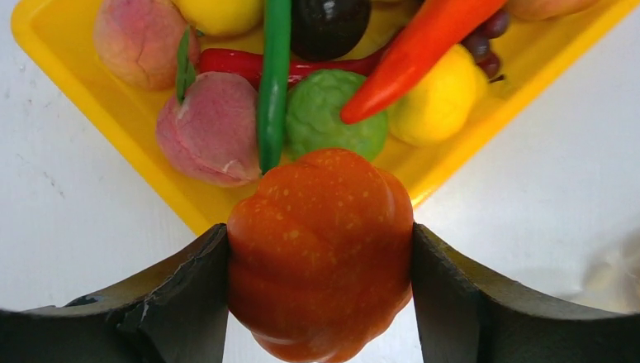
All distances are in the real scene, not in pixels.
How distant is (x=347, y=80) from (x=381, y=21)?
0.298 ft

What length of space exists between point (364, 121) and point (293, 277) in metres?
0.127

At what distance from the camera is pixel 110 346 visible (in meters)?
0.060

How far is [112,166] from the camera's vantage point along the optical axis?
0.959ft

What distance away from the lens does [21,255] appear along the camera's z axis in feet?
0.949

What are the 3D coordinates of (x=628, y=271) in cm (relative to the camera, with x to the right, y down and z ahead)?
(27.5, 8.0, 31.3)

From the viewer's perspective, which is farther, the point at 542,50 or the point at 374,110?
the point at 542,50

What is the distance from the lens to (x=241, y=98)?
0.738 ft

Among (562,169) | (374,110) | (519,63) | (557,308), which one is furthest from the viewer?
(562,169)

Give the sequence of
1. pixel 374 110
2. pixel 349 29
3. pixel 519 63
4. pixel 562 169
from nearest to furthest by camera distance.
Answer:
pixel 374 110
pixel 349 29
pixel 519 63
pixel 562 169

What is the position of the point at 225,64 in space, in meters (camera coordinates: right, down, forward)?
(-0.066, -0.080, 0.249)

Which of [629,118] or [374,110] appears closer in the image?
[374,110]

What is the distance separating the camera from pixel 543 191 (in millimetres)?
309

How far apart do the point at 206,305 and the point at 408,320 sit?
0.786 ft

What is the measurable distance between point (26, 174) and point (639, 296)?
0.534m

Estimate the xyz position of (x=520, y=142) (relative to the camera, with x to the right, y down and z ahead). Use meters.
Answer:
(0.172, -0.033, 0.308)

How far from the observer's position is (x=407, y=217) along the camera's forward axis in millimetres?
130

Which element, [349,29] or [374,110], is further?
[349,29]

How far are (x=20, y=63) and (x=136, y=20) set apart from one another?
141 mm

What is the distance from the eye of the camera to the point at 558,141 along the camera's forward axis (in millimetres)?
309

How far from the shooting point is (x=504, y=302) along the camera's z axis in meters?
0.071

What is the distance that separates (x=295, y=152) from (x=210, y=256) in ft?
0.404

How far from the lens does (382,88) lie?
197mm
